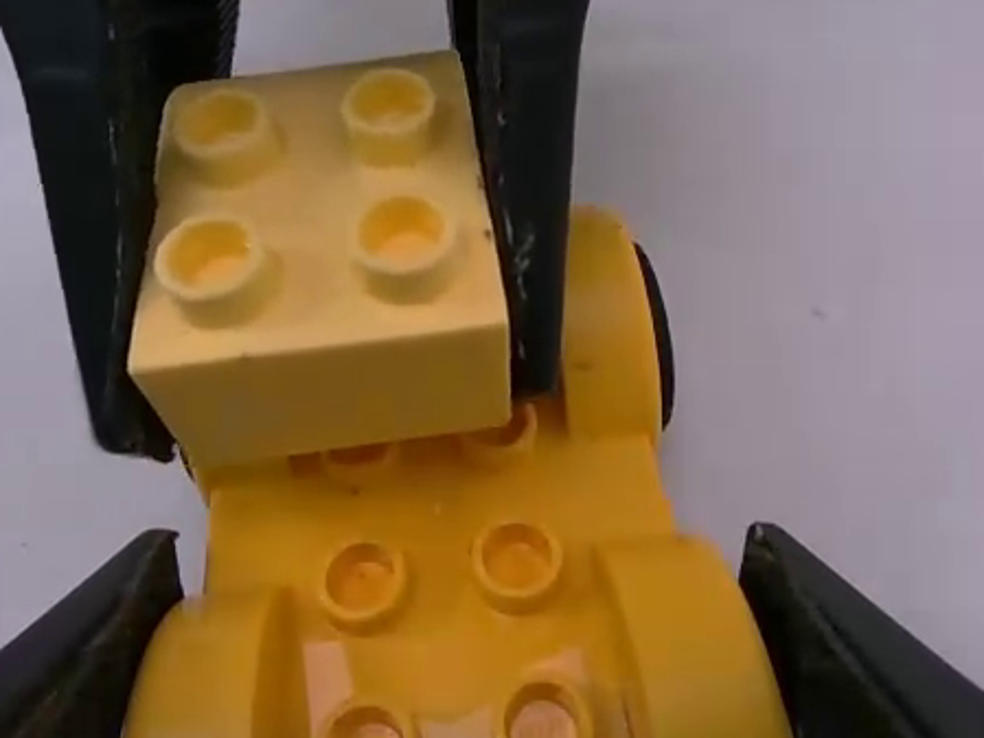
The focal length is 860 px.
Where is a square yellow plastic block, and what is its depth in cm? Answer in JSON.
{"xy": [321, 298], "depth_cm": 7.8}
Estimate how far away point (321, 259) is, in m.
0.08
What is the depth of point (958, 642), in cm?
10.1
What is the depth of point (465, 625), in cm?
8.7
